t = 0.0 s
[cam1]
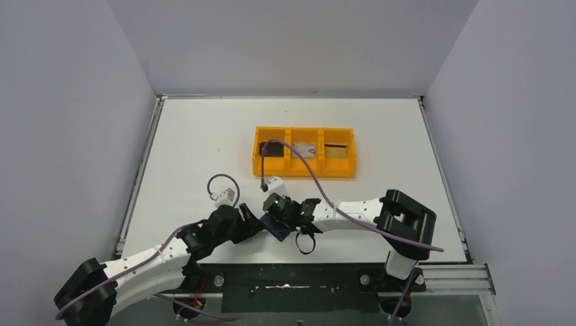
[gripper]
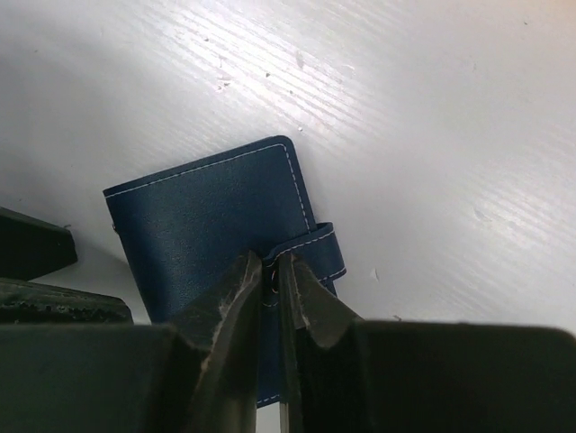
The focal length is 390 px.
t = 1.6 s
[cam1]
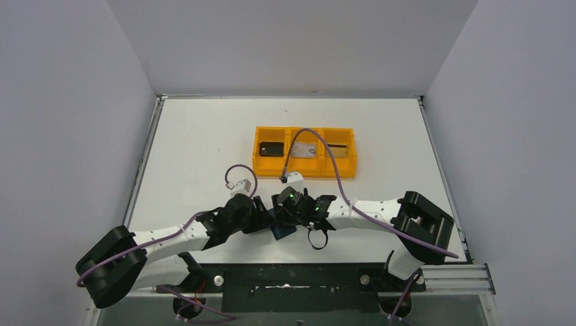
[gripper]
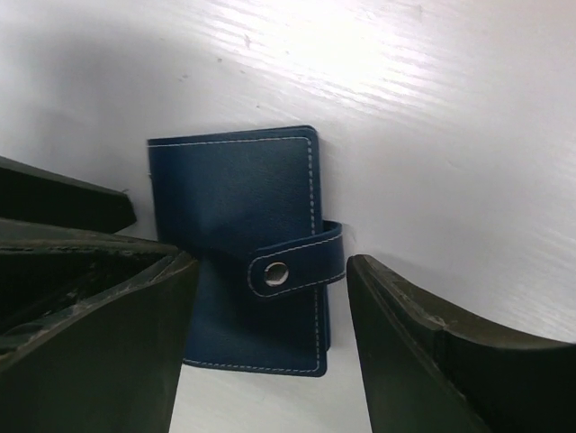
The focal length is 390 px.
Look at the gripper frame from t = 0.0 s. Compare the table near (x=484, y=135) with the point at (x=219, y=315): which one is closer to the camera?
the point at (x=219, y=315)
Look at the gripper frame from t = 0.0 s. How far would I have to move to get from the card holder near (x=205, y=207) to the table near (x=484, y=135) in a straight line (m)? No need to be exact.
about 0.12 m
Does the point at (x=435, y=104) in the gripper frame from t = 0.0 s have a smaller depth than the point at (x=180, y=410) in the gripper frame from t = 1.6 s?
yes
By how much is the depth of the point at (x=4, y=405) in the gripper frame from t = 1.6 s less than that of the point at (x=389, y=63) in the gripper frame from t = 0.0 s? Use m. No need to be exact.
0.11 m
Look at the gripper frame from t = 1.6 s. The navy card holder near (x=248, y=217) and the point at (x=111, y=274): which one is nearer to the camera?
the point at (x=111, y=274)
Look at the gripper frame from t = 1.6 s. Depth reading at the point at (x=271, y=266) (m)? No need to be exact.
about 0.15 m
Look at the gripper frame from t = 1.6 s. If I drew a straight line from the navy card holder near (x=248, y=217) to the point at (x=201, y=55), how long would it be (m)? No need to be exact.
about 0.08 m
